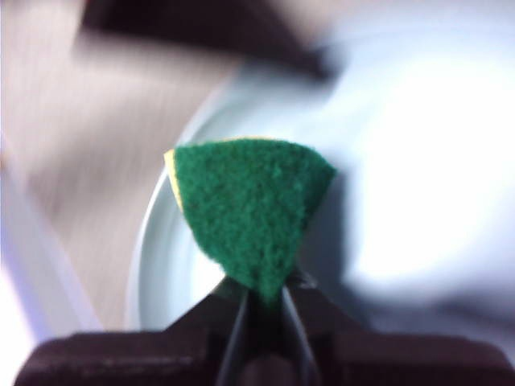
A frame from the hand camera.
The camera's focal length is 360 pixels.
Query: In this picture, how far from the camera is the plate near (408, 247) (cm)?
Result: 15.3 cm
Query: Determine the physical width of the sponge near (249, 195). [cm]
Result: 4.8 cm
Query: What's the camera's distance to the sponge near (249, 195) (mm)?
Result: 114 mm
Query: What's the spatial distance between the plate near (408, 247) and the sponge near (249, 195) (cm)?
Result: 7.9 cm
